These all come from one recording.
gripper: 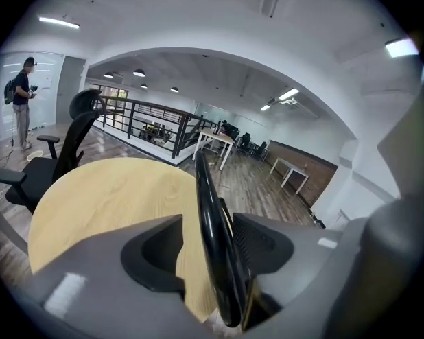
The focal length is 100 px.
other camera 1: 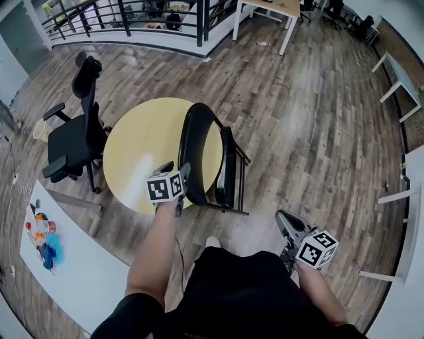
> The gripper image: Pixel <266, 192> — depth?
2.31 m
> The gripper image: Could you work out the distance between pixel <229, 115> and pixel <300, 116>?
3.63 m
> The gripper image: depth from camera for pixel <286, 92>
2.48 m
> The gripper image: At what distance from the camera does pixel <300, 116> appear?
3.64 m
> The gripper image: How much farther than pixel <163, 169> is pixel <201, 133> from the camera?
1.75 m
